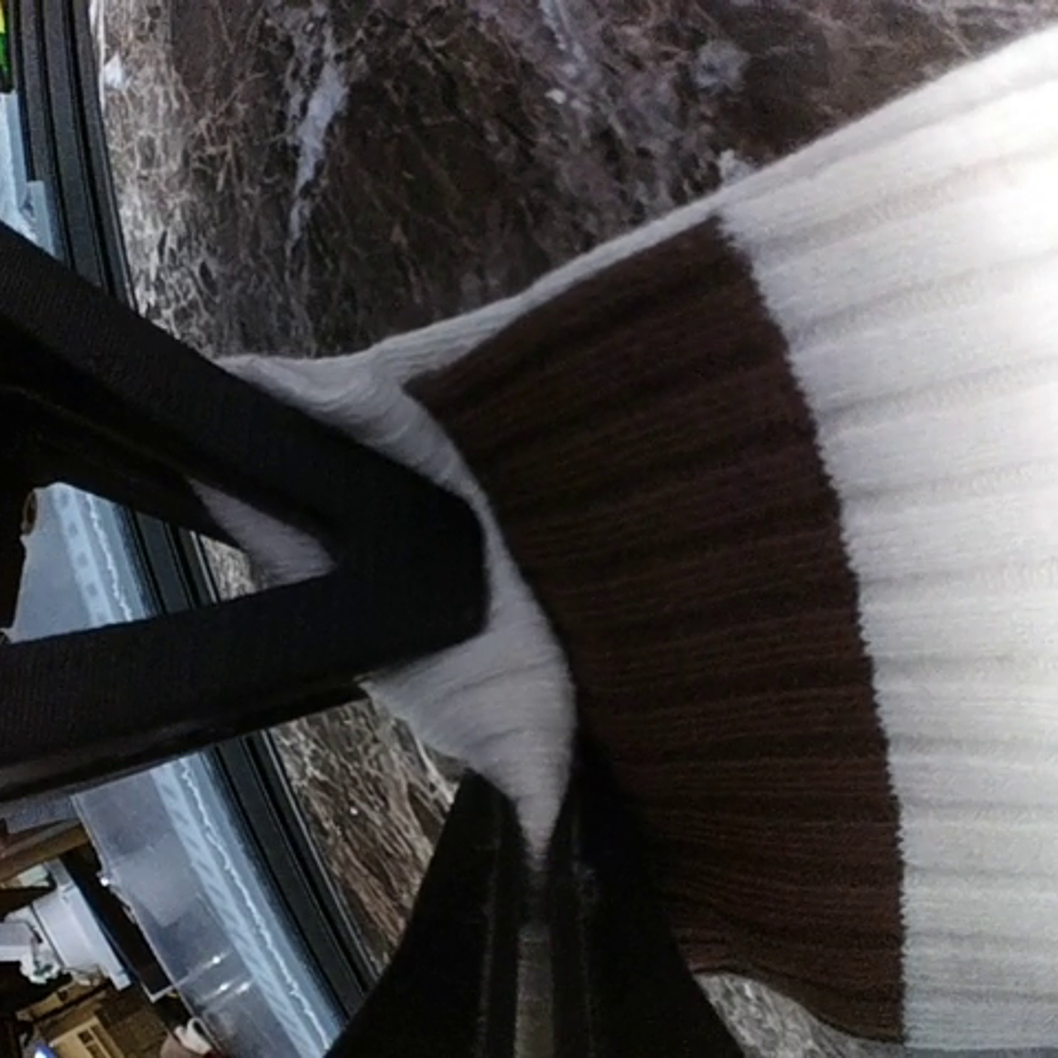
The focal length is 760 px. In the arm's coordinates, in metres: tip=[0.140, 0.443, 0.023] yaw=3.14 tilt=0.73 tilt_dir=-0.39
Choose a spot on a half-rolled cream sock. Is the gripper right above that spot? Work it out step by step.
Half-rolled cream sock: pixel (856, 463)
Where the gripper would land: (601, 751)
Error right in the image ≈ 0.026 m
Error up in the image ≈ 0.041 m
Image right, in the arm's axes = (cos(yaw), sin(yaw)) = (cos(3.14), sin(3.14)) = (-1.000, 0.002)
Image up, in the arm's axes = (-sin(yaw), cos(yaw)) = (-0.002, -1.000)
Move = error right · image right + error up · image up = 0.026 · (-1.000, 0.002) + 0.041 · (-0.002, -1.000) = (-0.026, -0.041) m
Goal = tip + move = (0.140, 0.443) + (-0.026, -0.041) = (0.114, 0.402) m
Distance to move = √((-0.026)² + (-0.041)²) = 0.049 m
Lined up (within 0.02 m)? 0.049 ≥ 0.02, so no
